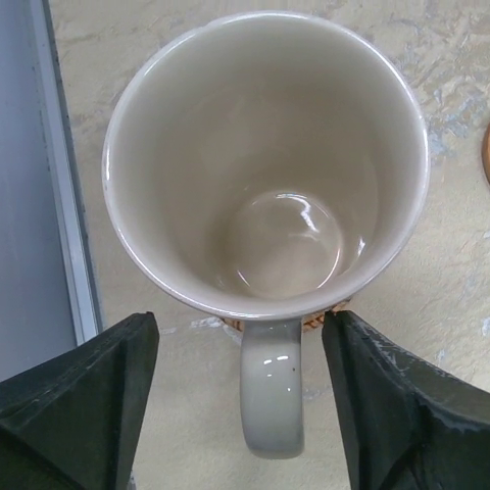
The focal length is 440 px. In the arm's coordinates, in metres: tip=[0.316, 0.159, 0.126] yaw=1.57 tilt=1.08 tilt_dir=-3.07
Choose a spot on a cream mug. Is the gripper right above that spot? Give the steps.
Cream mug: pixel (265, 164)
Spot straight below the gripper: (242, 323)
Error right in the image ≈ 0.000 m
Error up in the image ≈ 0.081 m
Image right, in the arm's axes = (cos(yaw), sin(yaw)) = (cos(1.57), sin(1.57)) = (0.001, 1.000)
Image up, in the arm's axes = (-sin(yaw), cos(yaw)) = (-1.000, 0.001)
Move = error right * image right + error up * image up = 0.000 * (0.001, 1.000) + 0.081 * (-1.000, 0.001) = (-0.081, 0.000) m
Target = tip + move = (0.316, 0.159) + (-0.081, 0.000) = (0.235, 0.159) m
Distance to move = sqrt((-0.081)^2 + 0.000^2) = 0.081 m
Lined up (within 0.02 m)? 0.081 >= 0.02, so no
